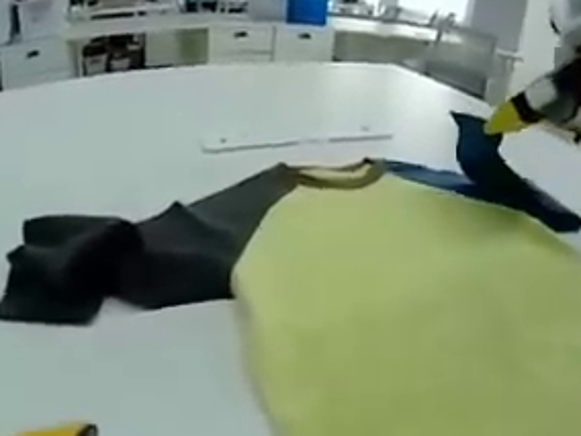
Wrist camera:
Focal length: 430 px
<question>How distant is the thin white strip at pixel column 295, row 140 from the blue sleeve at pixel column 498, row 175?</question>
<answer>11.0 inches.</answer>
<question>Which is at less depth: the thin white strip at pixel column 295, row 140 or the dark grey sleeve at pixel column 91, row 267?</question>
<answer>The dark grey sleeve.</answer>
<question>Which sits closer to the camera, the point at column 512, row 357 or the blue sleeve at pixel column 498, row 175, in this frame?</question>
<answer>The point at column 512, row 357.</answer>
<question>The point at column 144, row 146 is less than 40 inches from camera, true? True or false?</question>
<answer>True.</answer>
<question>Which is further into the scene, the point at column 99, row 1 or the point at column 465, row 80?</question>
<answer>The point at column 99, row 1.</answer>
